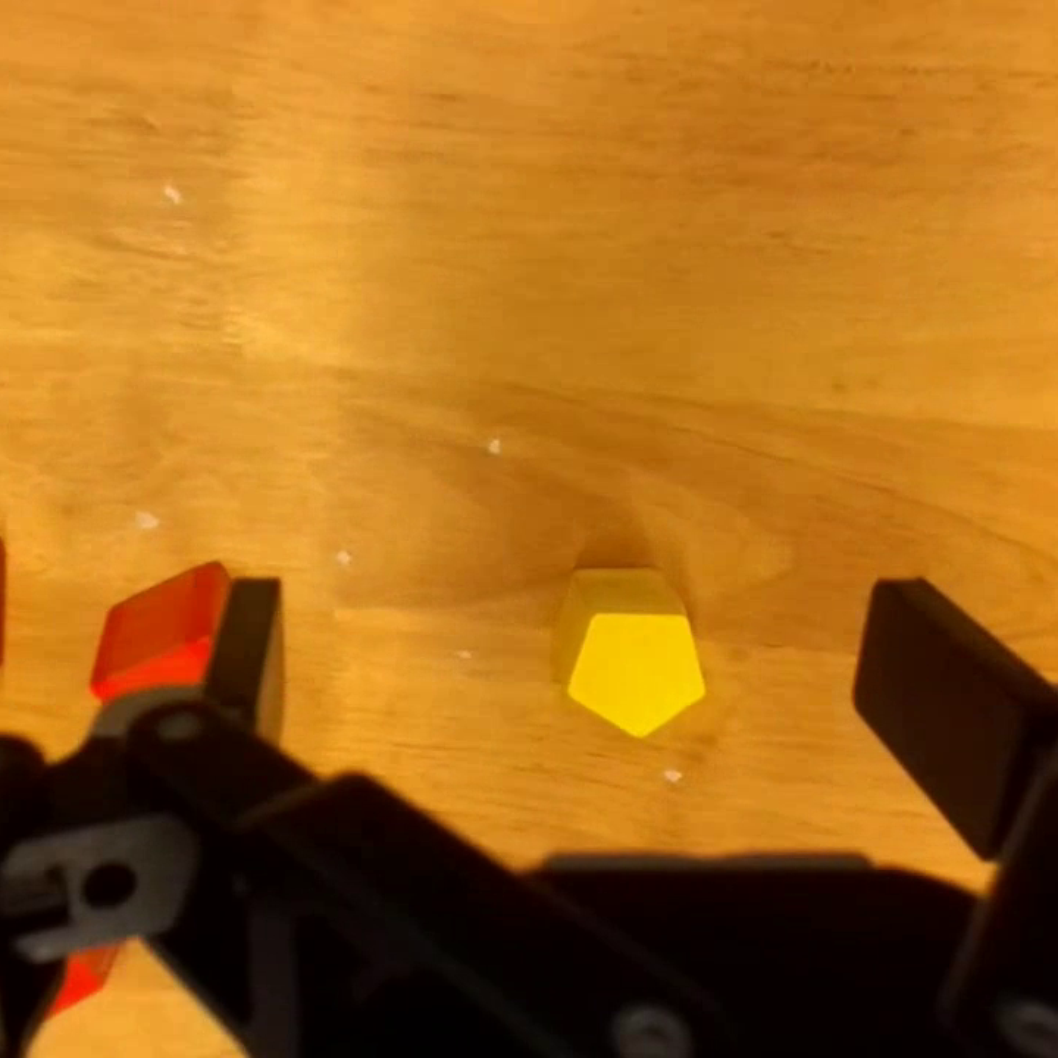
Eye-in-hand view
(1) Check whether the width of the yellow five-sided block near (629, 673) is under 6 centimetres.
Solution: yes
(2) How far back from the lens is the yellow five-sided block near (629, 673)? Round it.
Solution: approx. 31 centimetres
